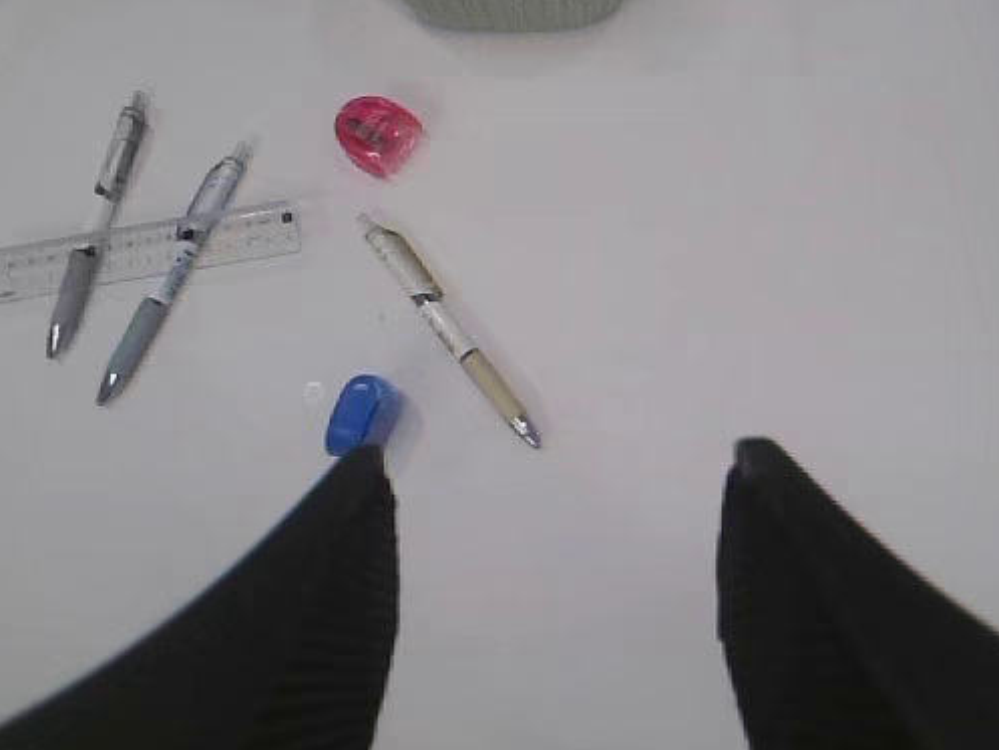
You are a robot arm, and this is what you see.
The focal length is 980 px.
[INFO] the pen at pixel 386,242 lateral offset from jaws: 76mm left
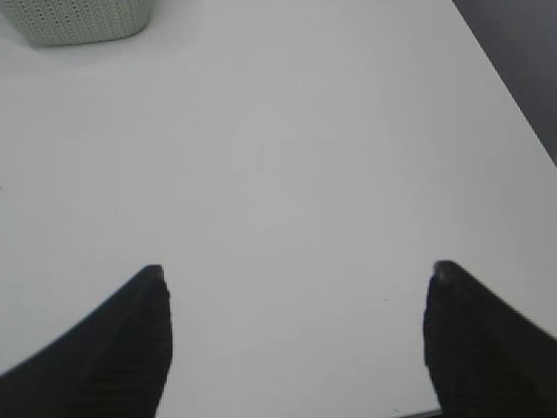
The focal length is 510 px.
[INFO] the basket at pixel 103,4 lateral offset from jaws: 168mm left
